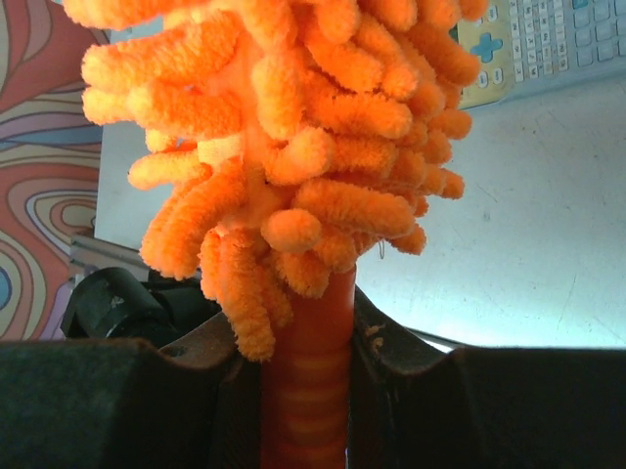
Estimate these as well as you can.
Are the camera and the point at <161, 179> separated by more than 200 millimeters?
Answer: no
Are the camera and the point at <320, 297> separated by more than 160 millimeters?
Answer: no
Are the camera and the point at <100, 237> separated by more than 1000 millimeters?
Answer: no
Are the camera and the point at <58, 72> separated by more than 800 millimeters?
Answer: no
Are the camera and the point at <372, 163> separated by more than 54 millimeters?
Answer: yes
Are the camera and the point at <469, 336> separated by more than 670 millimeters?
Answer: no
